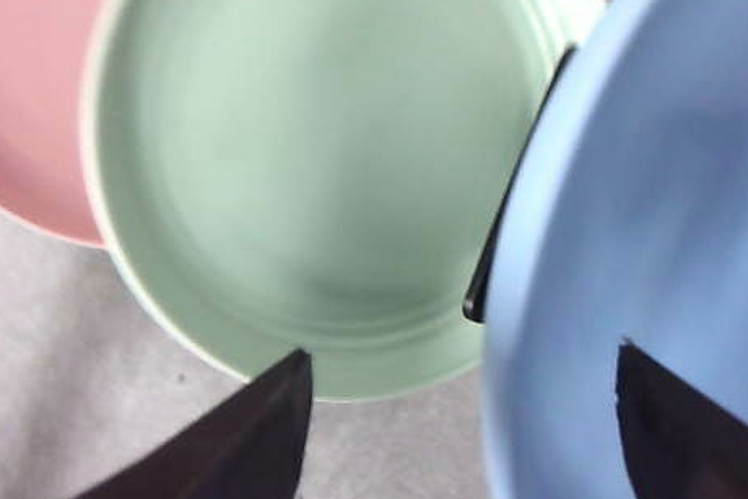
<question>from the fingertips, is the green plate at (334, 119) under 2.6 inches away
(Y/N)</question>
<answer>N</answer>
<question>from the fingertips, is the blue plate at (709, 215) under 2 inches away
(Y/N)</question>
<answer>N</answer>
